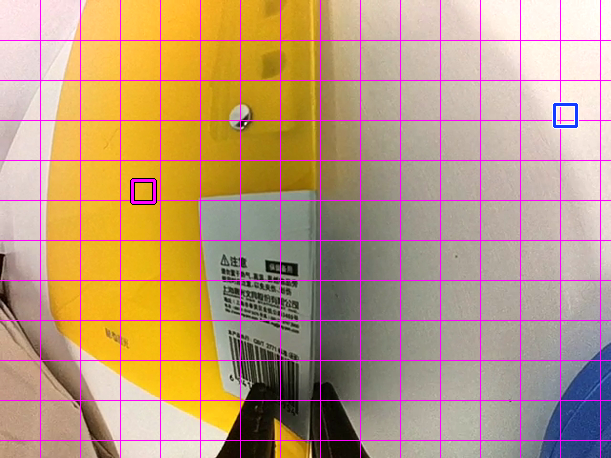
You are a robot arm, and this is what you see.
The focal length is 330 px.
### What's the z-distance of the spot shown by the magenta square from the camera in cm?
14.0

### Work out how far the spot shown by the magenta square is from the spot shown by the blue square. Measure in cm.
16.2

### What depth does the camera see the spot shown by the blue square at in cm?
6.3

